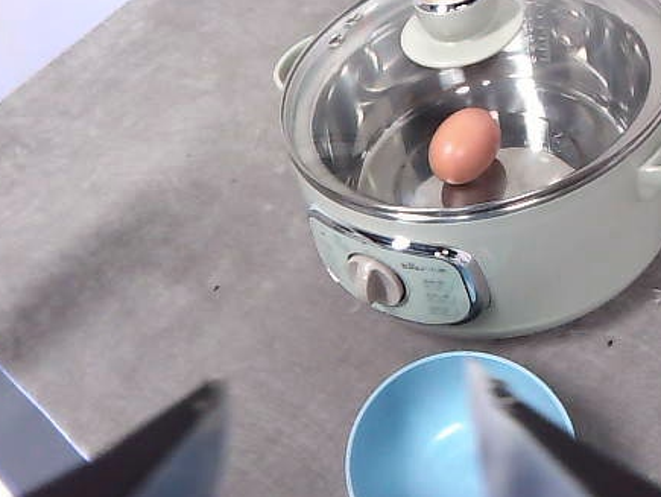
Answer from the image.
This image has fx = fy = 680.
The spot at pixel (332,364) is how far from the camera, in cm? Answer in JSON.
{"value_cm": 47.7}

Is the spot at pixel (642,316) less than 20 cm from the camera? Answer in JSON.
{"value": false}

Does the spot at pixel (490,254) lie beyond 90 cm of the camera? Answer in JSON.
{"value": false}

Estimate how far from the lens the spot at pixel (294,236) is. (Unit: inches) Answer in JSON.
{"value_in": 22.3}

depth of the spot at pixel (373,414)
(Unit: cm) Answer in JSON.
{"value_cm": 38.6}

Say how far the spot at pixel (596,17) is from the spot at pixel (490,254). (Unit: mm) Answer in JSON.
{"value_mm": 184}

